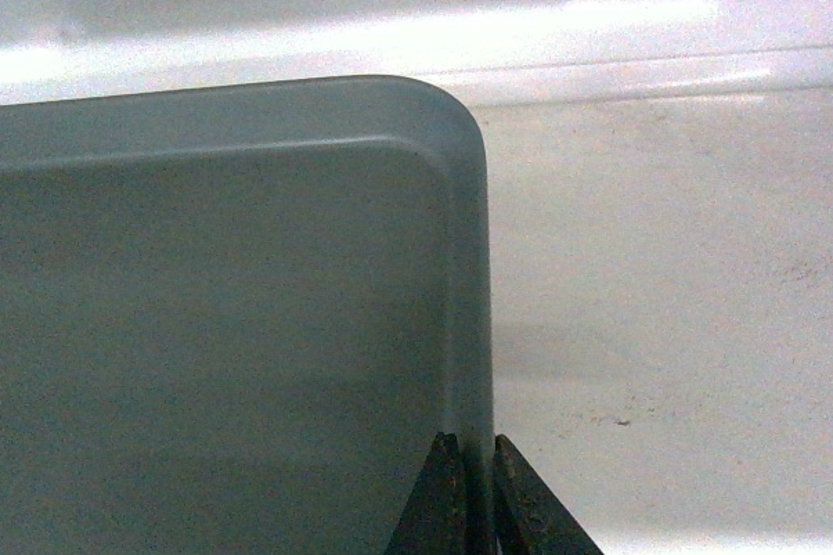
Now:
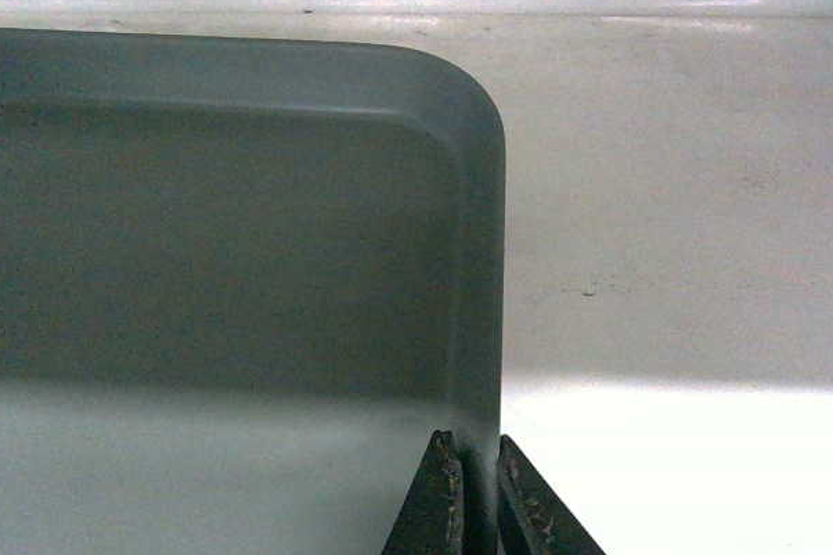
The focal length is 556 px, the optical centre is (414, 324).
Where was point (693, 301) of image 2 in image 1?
[752, 422]
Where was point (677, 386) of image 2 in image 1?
[747, 537]
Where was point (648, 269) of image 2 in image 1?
[693, 385]
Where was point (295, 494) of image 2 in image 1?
out of view
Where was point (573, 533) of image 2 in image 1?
on the gripper
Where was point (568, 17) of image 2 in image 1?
[573, 104]
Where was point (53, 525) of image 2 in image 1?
out of view
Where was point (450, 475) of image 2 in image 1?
on the gripper
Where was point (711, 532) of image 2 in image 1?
out of view
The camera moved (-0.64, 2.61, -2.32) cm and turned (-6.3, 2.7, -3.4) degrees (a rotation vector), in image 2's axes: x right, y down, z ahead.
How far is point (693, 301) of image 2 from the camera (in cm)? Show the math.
Match in image 1: (752, 422)
Lens distortion: small
Corrected for the turn = (752, 422) rotated by (6.3, -2.7, 3.4) degrees = (708, 376)
Disparity in y = 376 - 301 = 75 px
Pixels from centre = 376 - 324 = 52 px
Depth = (focal length * move down - pixels from centre * move ahead) / disparity = (556 * 2.61 - 52 * (-2.32)) / 75 = (1451.16 - (-120.64)) / 75 = 1571.8 / 75 = 21.0 cm
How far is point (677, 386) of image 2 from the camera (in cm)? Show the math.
Match in image 1: (747, 537)
Lens distortion: small
Corrected for the turn = (747, 537) rotated by (6.3, -2.7, 3.4) degrees = (691, 482)
Disparity in y = 482 - 386 = 96 px
Pixels from centre = 482 - 324 = 158 px
Depth = (focal length * move down - pixels from centre * move ahead) / disparity = (556 * 2.61 - 158 * (-2.32)) / 96 = (1451.16 - (-366.56)) / 96 = 1817.72 / 96 = 18.9 cm
